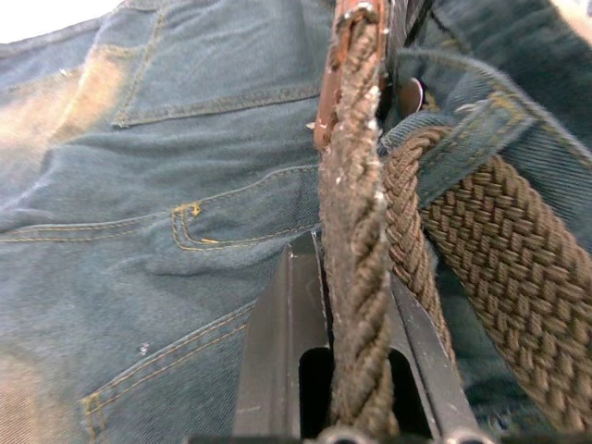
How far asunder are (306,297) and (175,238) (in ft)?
0.404

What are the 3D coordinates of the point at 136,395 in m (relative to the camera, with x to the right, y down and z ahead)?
(-0.061, 0.069, 0.144)

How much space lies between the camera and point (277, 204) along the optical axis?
0.563 ft

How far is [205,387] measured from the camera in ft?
0.449

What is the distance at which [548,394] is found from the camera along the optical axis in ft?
0.248

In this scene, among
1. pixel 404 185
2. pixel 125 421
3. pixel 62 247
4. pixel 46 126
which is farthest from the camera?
pixel 46 126

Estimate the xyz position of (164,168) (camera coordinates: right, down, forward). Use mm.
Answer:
(-72, -30, 208)

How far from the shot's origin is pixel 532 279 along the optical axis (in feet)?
0.275

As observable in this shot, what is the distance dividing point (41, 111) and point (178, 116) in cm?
14.3

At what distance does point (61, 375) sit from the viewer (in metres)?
0.160

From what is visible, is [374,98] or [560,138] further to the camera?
[560,138]

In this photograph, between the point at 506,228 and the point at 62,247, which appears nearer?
the point at 506,228

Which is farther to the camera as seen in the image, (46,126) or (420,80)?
(46,126)

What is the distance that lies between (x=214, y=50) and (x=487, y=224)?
23.4cm

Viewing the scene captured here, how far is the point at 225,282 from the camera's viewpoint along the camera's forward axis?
15.6cm

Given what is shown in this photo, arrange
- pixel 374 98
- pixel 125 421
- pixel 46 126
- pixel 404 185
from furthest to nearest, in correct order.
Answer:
pixel 46 126 → pixel 125 421 → pixel 404 185 → pixel 374 98

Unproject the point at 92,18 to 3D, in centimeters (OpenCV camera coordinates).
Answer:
(-19.3, -19.9, 35.2)

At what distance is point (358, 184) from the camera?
0.060 meters

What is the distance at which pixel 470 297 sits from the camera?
0.311ft

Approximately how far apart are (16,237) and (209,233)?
0.418ft

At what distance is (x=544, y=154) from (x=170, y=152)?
0.601ft

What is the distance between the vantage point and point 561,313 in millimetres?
78

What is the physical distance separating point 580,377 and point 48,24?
0.490 meters
